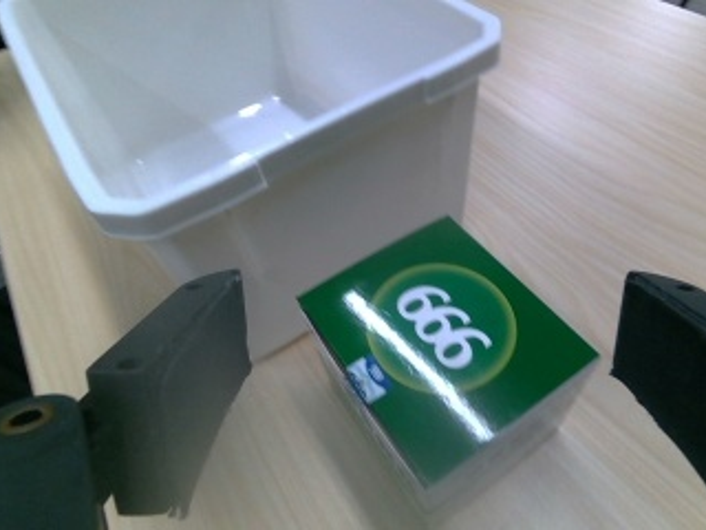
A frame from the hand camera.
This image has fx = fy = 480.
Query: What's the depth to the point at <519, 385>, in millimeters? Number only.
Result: 153
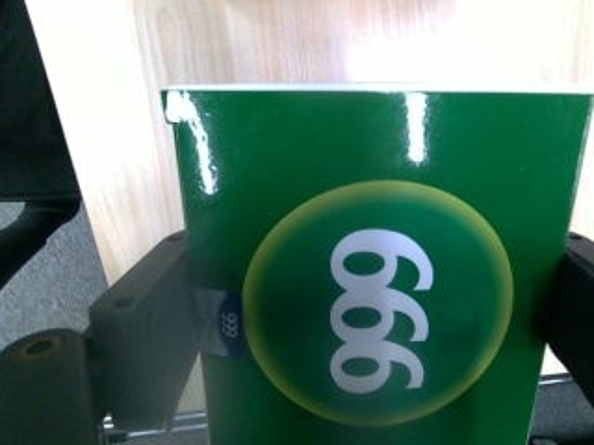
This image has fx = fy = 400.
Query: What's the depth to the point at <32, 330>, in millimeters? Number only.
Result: 1105
